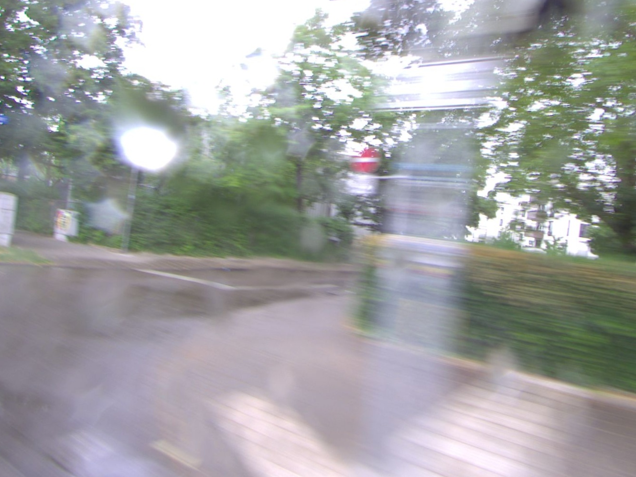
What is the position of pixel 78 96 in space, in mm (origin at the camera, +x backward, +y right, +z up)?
(-21975, -10386, 5978)

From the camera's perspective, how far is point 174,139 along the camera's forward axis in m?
17.7

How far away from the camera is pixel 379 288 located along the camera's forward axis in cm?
721

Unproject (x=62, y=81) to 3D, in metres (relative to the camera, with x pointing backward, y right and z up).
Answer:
(-19.47, -9.77, 5.85)

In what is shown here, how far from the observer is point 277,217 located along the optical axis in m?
21.2

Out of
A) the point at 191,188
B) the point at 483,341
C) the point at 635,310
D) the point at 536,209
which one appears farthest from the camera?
the point at 191,188

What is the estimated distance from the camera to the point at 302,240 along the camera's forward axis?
890 inches

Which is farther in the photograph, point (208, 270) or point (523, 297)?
point (208, 270)

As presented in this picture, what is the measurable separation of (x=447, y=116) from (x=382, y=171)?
89.3 feet

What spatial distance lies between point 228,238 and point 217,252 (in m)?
0.72

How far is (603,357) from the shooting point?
5282mm

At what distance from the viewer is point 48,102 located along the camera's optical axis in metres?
22.3

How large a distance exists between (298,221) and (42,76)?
1222 cm

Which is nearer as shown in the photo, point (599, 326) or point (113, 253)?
point (599, 326)

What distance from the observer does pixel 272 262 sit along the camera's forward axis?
21.0 m

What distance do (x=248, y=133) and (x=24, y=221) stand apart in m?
9.35

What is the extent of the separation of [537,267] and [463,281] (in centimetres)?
98

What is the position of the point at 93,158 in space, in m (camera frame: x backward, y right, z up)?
(-17.04, -7.57, 2.60)

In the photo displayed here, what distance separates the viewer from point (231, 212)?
1923 centimetres

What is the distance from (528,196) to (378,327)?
1087cm

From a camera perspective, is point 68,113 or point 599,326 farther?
point 68,113

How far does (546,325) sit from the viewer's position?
564 cm

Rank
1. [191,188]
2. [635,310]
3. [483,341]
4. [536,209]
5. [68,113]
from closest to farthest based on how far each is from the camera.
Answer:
[635,310] < [483,341] < [536,209] < [191,188] < [68,113]
